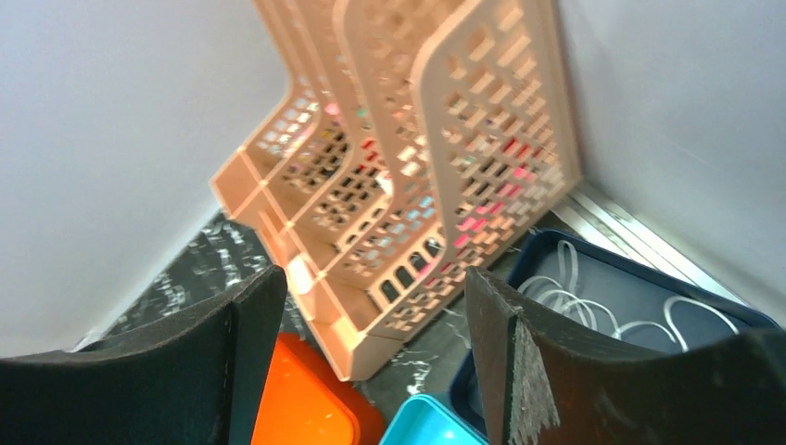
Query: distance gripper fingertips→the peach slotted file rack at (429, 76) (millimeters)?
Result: 109 mm
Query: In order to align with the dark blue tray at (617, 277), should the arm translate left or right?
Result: Right
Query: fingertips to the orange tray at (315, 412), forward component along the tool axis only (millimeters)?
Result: 51 mm
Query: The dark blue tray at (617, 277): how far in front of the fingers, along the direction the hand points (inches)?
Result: 4.4 in
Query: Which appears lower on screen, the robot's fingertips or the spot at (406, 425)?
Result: The spot at (406, 425)
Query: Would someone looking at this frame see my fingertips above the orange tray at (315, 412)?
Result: Yes
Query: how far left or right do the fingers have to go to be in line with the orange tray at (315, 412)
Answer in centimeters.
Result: Left: 8.1 cm
